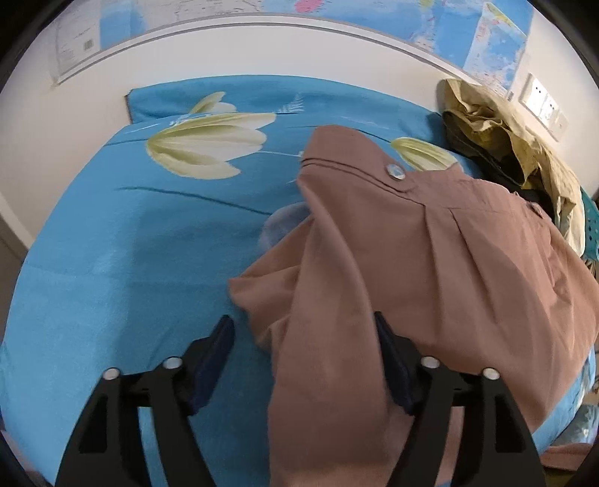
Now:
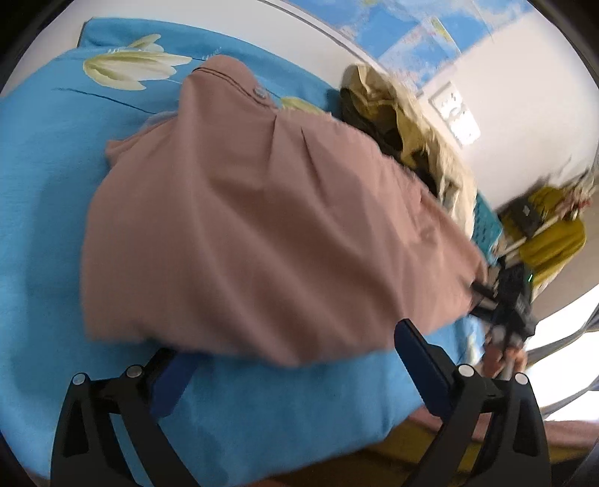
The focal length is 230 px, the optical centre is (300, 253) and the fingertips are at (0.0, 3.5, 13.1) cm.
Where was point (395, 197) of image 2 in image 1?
[534, 255]
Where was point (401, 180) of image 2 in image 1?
[532, 225]
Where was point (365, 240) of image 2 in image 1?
[528, 353]
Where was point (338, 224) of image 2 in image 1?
[506, 346]
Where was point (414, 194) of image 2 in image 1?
[545, 239]
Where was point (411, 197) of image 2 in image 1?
[544, 243]
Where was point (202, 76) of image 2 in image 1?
[322, 175]
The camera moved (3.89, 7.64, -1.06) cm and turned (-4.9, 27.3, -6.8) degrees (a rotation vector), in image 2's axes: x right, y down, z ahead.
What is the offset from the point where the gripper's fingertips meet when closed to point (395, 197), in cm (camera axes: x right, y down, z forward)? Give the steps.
In image 1: (534, 255)
Lens distortion: too large to triangulate
Depth by eye: about 25.0 cm
Right of the camera: about 11.4 cm
Down from the camera: about -6.6 cm
Offset = (right, down, depth) - fingertips = (11.4, -6.6, 25.0) - (0.0, 3.5, 13.1) = (11.4, -10.1, 11.9) cm
Between the fingers? no
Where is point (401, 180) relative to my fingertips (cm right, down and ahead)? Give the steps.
In image 1: (532, 225)
Lens distortion: too large to triangulate
Depth by eye: about 28.9 cm
Right of the camera: about 14.2 cm
Down from the camera: about -10.2 cm
Offset = (right, down, depth) - fingertips = (14.2, -10.2, 28.9) - (0.0, 3.5, 13.1) = (14.2, -13.7, 15.8) cm
Between the fingers? no
